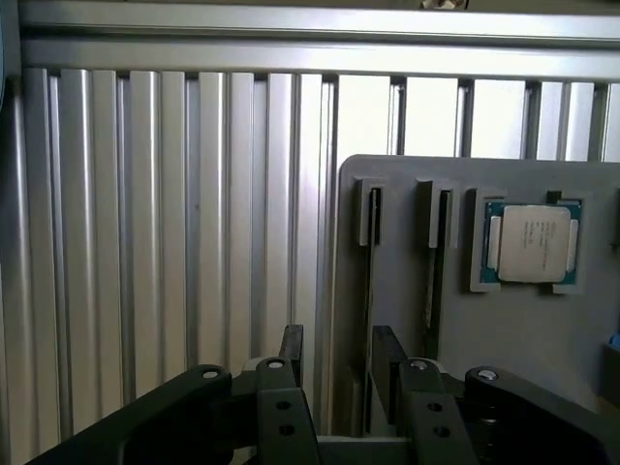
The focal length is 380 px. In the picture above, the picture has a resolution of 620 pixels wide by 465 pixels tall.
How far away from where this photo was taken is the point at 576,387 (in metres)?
0.229

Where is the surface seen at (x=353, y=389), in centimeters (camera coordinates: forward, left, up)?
(22.0, -2.5, -8.8)

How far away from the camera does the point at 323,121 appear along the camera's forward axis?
0.742 ft

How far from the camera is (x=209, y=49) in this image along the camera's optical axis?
222 millimetres

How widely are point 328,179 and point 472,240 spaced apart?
0.089m

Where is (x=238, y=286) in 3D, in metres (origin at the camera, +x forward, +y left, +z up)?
(0.233, 0.043, -0.030)

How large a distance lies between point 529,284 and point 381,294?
88mm

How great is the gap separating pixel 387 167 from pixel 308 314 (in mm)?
100

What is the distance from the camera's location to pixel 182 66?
22.2 centimetres

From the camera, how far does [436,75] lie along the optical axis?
223mm

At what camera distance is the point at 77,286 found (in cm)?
23.3

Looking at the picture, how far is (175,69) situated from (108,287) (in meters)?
0.138

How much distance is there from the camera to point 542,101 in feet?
0.734

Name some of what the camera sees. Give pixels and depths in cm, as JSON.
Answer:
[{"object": "ram", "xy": [369, 292], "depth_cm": 21.7}, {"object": "grey holder", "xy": [522, 338], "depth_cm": 22.7}, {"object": "table", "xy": [146, 242], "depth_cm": 23.1}, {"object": "processor chip", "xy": [531, 242], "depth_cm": 20.7}]

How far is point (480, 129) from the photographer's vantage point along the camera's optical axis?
0.224 m
